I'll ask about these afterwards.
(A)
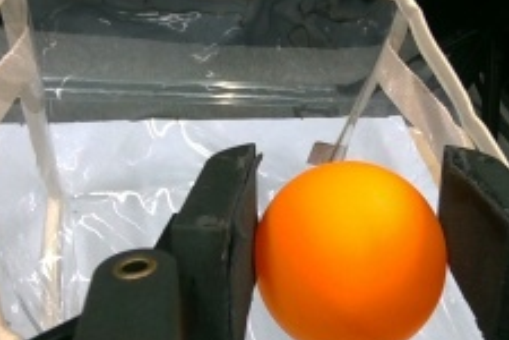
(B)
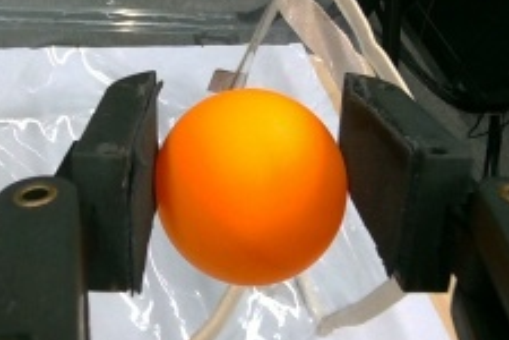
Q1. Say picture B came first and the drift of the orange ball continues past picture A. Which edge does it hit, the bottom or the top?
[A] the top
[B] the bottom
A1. B

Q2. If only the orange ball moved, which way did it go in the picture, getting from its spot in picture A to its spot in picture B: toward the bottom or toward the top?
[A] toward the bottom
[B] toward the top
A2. B

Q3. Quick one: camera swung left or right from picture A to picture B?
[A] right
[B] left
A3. A

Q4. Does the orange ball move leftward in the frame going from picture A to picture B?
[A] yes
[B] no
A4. A

